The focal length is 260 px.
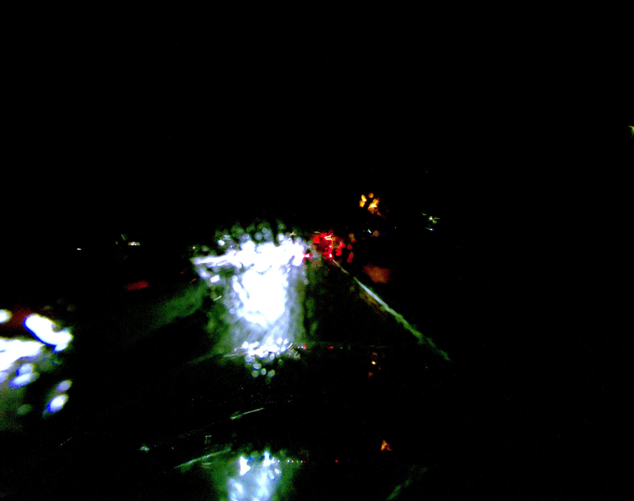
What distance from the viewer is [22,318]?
2.34 m

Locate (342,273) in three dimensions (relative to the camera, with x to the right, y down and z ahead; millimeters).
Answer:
(1306, 1211, 13668)

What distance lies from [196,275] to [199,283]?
0.18 m

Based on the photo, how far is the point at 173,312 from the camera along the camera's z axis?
13.5ft

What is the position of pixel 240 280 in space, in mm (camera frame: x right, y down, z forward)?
(-3426, 1308, 11576)

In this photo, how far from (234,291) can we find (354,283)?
442 centimetres

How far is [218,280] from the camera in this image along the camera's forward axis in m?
5.86

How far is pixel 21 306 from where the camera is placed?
98.5 inches

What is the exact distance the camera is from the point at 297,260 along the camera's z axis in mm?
13839

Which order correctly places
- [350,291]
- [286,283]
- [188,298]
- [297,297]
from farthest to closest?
[286,283], [350,291], [297,297], [188,298]

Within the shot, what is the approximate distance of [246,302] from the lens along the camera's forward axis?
23.1ft

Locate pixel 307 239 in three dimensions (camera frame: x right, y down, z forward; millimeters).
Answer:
(-510, -555, 13933)

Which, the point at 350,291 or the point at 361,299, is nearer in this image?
the point at 361,299

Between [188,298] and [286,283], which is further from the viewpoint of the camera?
[286,283]

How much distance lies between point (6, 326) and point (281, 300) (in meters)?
5.42

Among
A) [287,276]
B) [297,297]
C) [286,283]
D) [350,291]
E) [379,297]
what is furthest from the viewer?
[287,276]

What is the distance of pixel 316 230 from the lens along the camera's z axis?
13.8 m

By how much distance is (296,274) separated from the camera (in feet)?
44.1

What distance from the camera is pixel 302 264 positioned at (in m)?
13.9

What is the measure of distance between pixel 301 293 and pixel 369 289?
2.16 metres

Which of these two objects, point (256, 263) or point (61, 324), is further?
point (256, 263)

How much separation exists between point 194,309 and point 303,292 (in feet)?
13.2

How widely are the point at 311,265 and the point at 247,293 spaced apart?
19.2 ft
